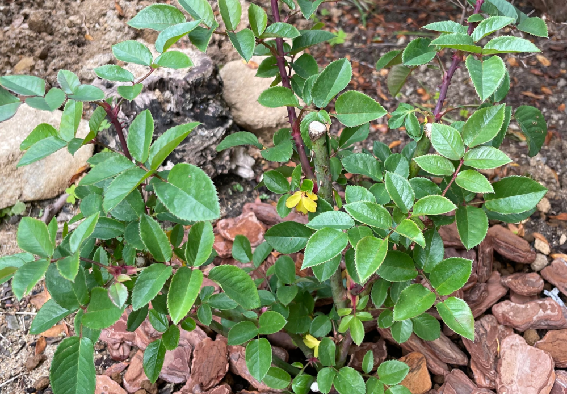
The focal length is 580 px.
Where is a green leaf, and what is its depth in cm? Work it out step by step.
Location: (513, 196)
Edges: (485, 204), (545, 188)
Size in the image = sqrt((545 - 485)**2 + (204 - 188)**2) = 62 px
Real size ~ 4.9 cm
Depth = focal length * real size / size in the image = 580 * 4.9 / 62 = 45.8 cm
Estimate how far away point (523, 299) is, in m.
0.637
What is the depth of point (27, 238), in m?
0.407
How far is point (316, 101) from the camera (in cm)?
45.6
